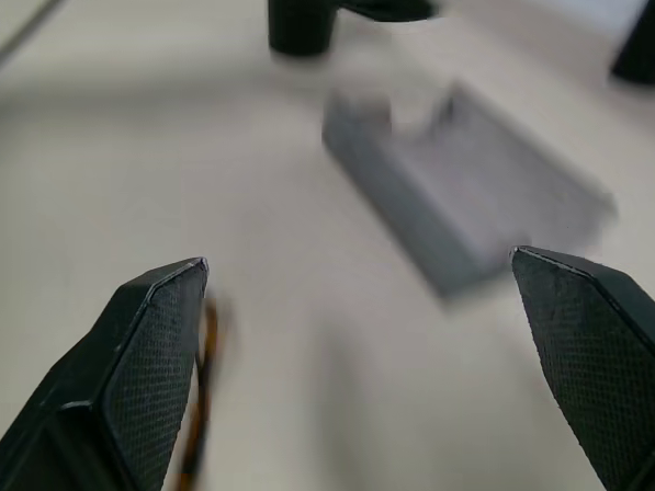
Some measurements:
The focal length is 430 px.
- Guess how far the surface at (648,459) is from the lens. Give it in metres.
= 0.063
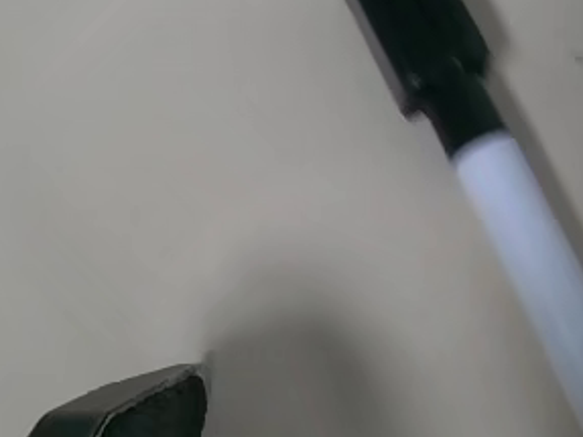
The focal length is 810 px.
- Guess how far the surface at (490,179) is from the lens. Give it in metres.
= 0.102
